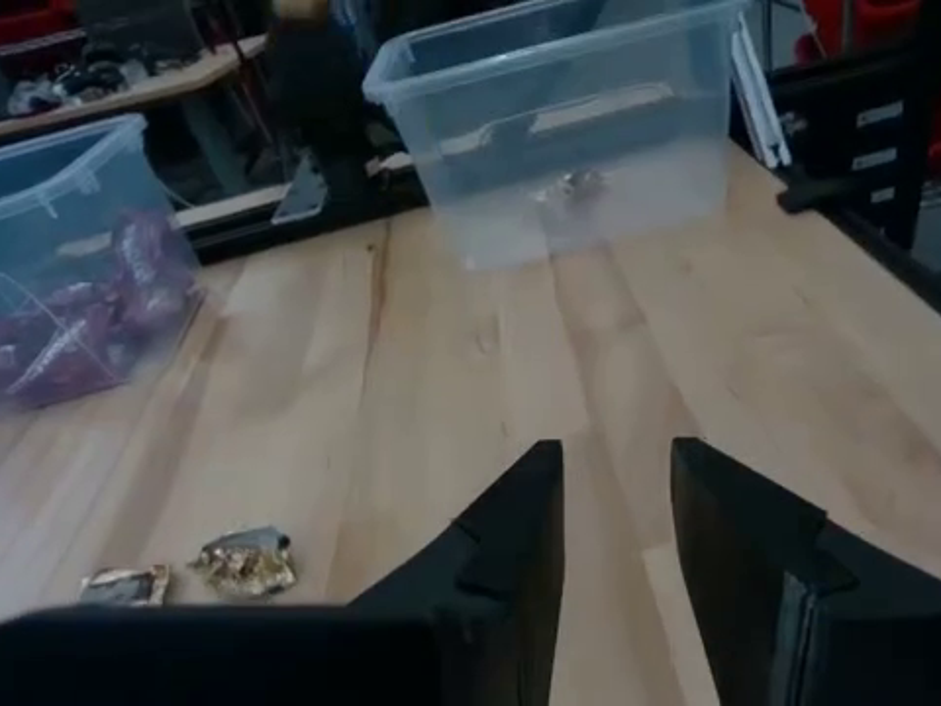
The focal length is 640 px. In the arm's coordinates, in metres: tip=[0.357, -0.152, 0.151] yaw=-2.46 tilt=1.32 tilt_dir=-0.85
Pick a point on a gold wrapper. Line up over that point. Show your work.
Gold wrapper: at (244, 565)
Going straight down, the gripper lands: below the image
Gap right in the image ≈ -0.178 m
Gap up in the image ≈ 0.108 m
Image right, in the arm's axes = (cos(yaw), sin(yaw)) = (cos(-2.46), sin(-2.46)) = (-0.777, -0.630)
Image up, in the arm's axes = (-sin(yaw), cos(yaw)) = (0.630, -0.777)
Move = gap right * image right + gap up * image up = -0.178 * (-0.777, -0.630) + 0.108 * (0.630, -0.777) = (0.206, 0.028) m
New position = tip + move = (0.357, -0.152) + (0.206, 0.028) = (0.563, -0.124) m
Length of the move = sqrt(0.206^2 + 0.028^2) = 0.208 m
Already lined up (within 0.02 m)? 0.208 >= 0.02, so no
